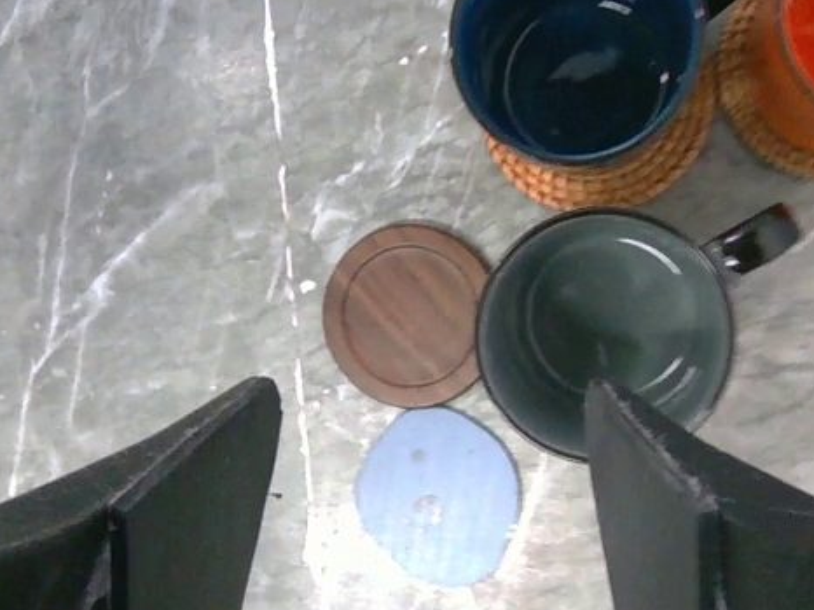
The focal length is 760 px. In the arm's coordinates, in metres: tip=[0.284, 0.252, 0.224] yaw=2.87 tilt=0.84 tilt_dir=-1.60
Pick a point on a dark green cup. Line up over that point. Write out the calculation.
Dark green cup: at (603, 310)
Where the gripper would land: (560, 315)
Error right in the picture ~ 0.018 m
Error up in the picture ~ 0.002 m
Picture right, in the arm's axes = (cos(yaw), sin(yaw)) = (cos(2.87), sin(2.87)) = (-0.963, 0.268)
Picture up, in the arm's axes = (-sin(yaw), cos(yaw)) = (-0.268, -0.963)
Move = error right * picture right + error up * picture up = 0.018 * (-0.963, 0.268) + 0.002 * (-0.268, -0.963) = (-0.018, 0.003) m
Target = tip + move = (0.284, 0.252) + (-0.018, 0.003) = (0.266, 0.255) m
Distance to move = sqrt((-0.018)**2 + 0.003**2) = 0.018 m
Already lined up (within 0.02 m)? 0.018 < 0.02, so yes
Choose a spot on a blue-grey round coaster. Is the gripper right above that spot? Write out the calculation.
Blue-grey round coaster: at (439, 478)
Where the gripper would land: (560, 315)
Error right in the picture ~ -0.063 m
Error up in the picture ~ -0.085 m
Picture right, in the arm's axes = (cos(yaw), sin(yaw)) = (cos(2.87), sin(2.87)) = (-0.963, 0.268)
Picture up, in the arm's axes = (-sin(yaw), cos(yaw)) = (-0.268, -0.963)
Move = error right * picture right + error up * picture up = -0.063 * (-0.963, 0.268) + (-0.085) * (-0.268, -0.963) = (0.083, 0.065) m
Target = tip + move = (0.284, 0.252) + (0.083, 0.065) = (0.367, 0.317) m
Distance to move = sqrt(0.083**2 + 0.065**2) = 0.105 m
Lined up (within 0.02 m)? 0.105 >= 0.02, so no
